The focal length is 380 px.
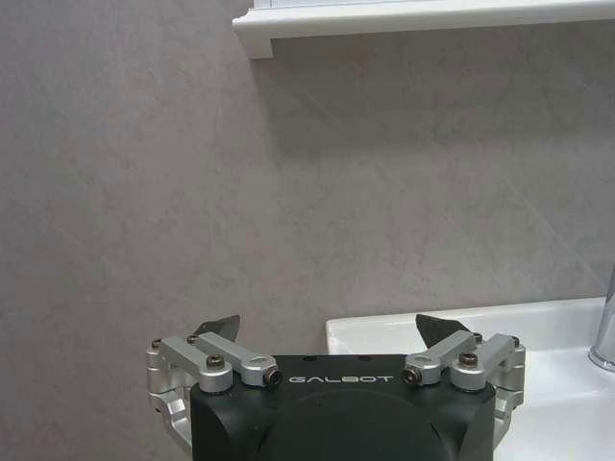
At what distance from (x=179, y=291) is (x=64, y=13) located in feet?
1.24

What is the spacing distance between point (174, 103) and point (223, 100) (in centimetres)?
6.3

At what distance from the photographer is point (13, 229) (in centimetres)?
51.7

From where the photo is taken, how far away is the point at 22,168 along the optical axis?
498mm

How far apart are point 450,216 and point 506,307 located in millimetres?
168

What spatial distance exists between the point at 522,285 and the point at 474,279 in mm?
76

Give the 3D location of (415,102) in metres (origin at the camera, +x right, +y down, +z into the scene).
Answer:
(0.139, -0.175, 0.496)

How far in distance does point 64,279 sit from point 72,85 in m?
0.26

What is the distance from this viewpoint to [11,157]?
49.4cm

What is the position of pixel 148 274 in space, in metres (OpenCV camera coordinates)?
(-0.231, 0.056, 0.541)

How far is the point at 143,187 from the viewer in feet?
1.68

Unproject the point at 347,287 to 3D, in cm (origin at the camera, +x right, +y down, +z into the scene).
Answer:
(5.5, 7.7, 55.7)

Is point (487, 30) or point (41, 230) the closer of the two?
point (487, 30)

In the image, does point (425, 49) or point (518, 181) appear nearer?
point (425, 49)

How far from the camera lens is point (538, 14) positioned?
1.226 ft

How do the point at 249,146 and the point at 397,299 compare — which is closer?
the point at 249,146

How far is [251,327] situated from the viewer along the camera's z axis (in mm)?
568

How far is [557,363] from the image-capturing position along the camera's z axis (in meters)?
0.54

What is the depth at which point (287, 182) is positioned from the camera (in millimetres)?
516

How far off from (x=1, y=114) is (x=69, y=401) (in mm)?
429

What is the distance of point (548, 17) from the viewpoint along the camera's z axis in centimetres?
37.8
